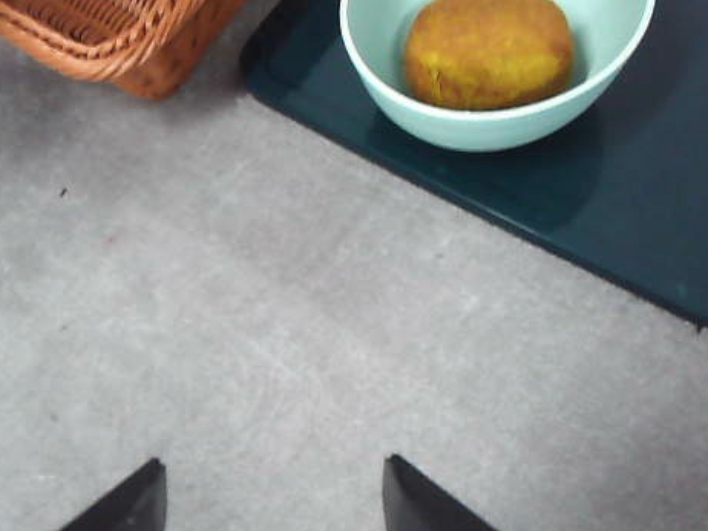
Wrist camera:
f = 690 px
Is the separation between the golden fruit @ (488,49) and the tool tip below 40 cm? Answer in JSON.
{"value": true}
